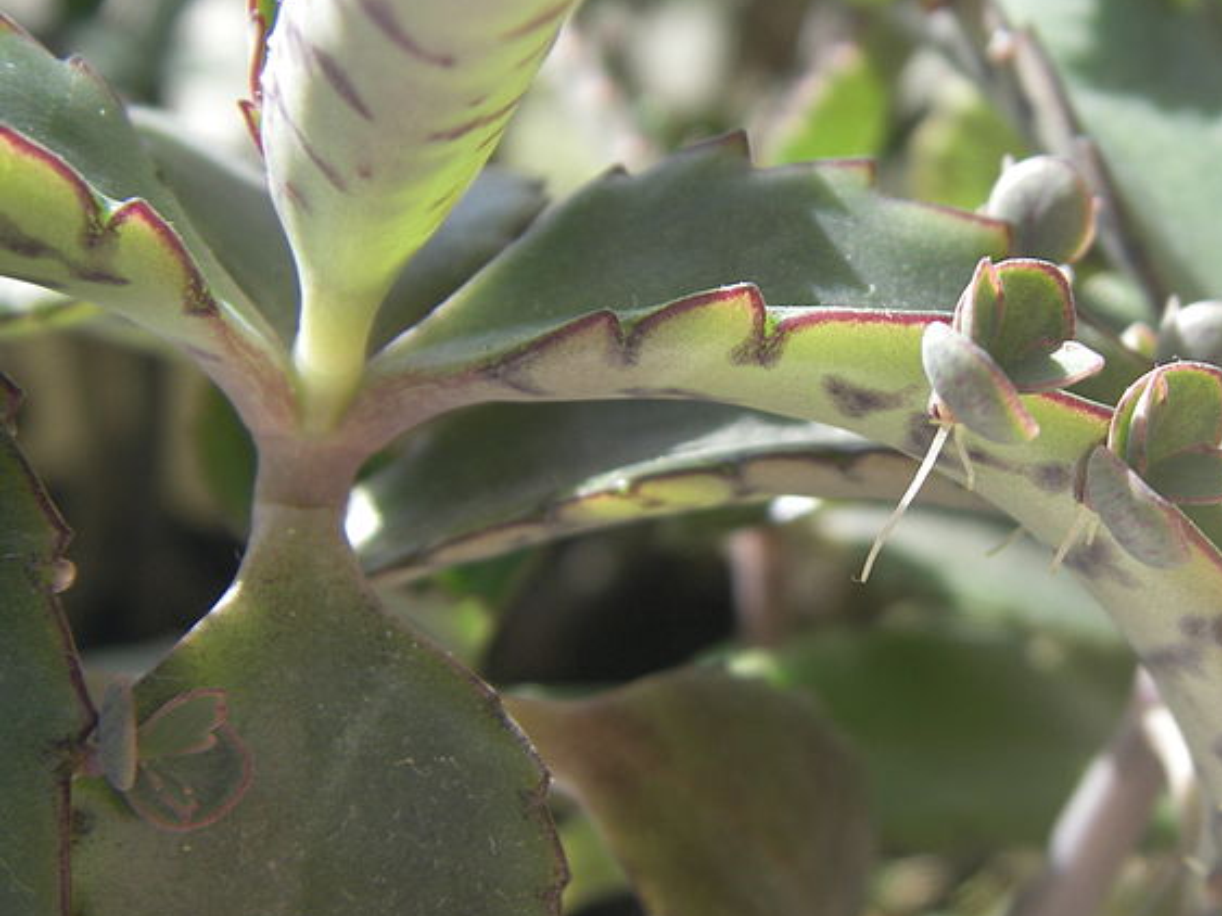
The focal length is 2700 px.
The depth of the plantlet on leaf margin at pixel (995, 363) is 0.129 m.
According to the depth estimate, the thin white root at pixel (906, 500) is 0.137 m from the camera.
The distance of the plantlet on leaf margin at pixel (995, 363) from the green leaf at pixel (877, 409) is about 0.008 m.
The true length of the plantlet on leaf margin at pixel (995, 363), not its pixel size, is 0.018 m.
